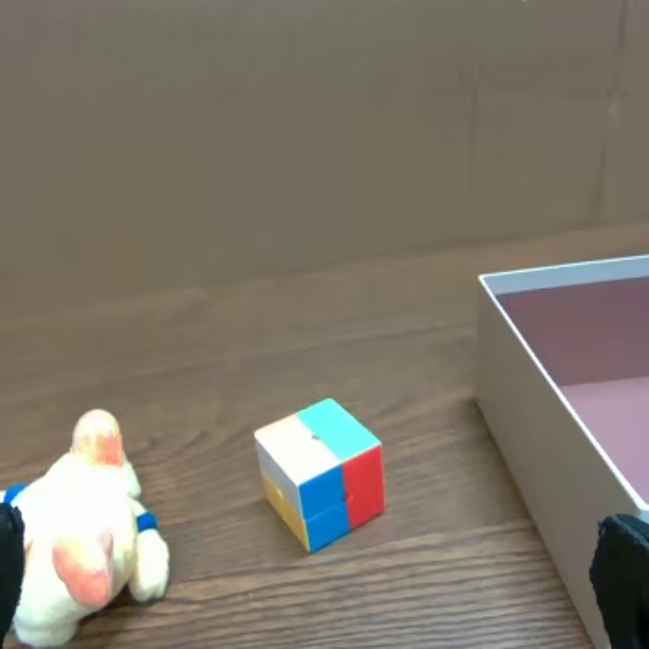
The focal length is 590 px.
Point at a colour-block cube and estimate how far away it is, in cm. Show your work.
Location: (319, 451)
Edge pixels: (296, 415), (353, 529)
Size in pixels = √((353 − 296)² + (529 − 415)²) = 127 px
Real size ≈ 6.6 cm
Depth = focal length × real size ÷ size in pixels = 590 × 6.6 ÷ 127 = 30.7 cm
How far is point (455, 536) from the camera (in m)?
0.298
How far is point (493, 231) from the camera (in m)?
0.626
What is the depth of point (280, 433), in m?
0.306
